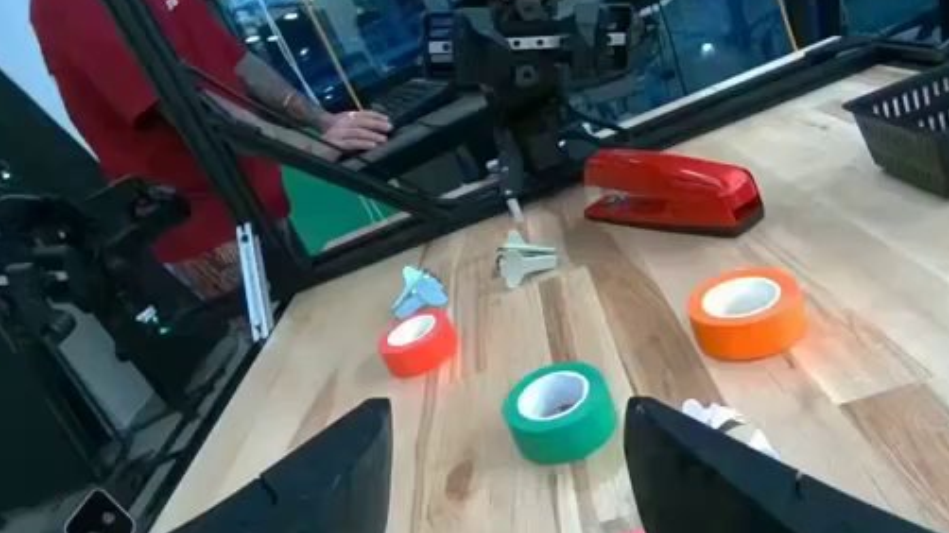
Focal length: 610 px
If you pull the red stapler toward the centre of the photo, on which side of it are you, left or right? left
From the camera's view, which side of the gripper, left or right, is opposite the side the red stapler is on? left
